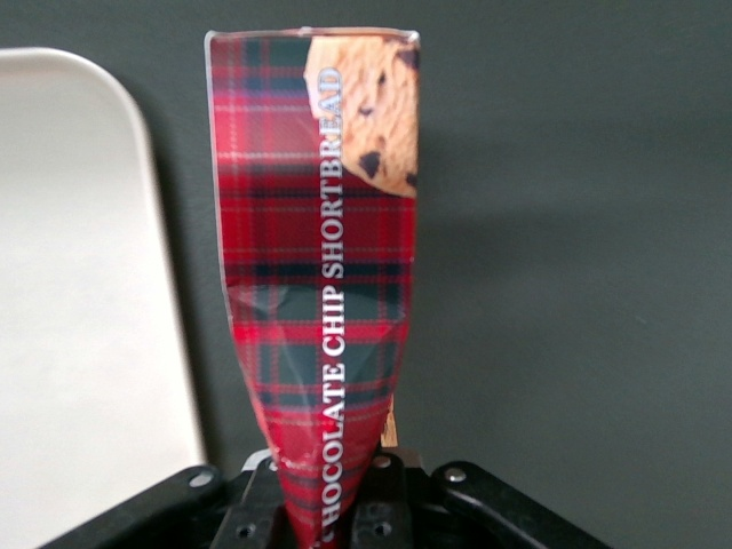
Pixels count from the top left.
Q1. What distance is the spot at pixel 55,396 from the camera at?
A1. 0.187m.

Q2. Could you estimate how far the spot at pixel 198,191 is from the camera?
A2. 0.182m.

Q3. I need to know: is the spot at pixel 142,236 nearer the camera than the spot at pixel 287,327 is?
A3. No.

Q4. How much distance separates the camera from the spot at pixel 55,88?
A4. 0.170m.

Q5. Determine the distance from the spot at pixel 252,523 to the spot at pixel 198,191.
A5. 0.135m.

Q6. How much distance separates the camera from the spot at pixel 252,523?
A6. 0.087m.

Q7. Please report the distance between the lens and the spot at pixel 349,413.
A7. 0.087m.

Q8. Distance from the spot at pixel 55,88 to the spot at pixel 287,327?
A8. 0.158m.

